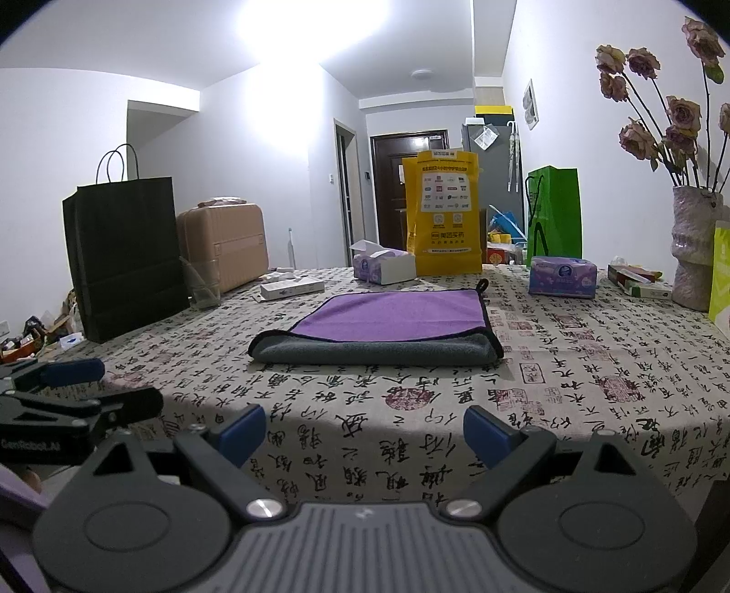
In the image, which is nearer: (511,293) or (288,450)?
(288,450)

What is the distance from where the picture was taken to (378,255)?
0.734 metres

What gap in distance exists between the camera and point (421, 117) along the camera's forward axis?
13.821 feet

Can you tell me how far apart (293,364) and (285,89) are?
342.0cm

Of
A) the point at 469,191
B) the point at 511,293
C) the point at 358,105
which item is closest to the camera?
the point at 511,293

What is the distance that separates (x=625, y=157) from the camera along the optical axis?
2.556ft

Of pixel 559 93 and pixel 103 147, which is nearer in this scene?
pixel 559 93

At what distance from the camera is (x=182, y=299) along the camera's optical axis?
700 mm

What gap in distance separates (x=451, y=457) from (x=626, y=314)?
1.421 feet

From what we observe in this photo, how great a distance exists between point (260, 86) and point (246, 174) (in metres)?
0.985

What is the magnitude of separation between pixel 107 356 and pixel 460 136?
16.353ft

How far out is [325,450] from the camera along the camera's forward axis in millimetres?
273

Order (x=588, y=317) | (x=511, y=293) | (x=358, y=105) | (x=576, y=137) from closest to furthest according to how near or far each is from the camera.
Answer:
(x=588, y=317) < (x=511, y=293) < (x=576, y=137) < (x=358, y=105)

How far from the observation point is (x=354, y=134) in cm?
405.7

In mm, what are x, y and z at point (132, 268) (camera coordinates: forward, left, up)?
(573, 485, 125)

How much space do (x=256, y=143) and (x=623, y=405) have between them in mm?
3579

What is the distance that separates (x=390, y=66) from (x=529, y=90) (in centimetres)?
205.6

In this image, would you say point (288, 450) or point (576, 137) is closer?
point (288, 450)

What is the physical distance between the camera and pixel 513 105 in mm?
2580

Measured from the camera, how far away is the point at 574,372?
298 mm

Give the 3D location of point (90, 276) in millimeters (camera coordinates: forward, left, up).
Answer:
(485, 531, 102)

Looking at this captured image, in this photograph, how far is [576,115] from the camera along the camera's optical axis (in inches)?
44.41

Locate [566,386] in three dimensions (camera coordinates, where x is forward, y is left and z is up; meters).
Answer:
(0.279, -0.190, -0.054)
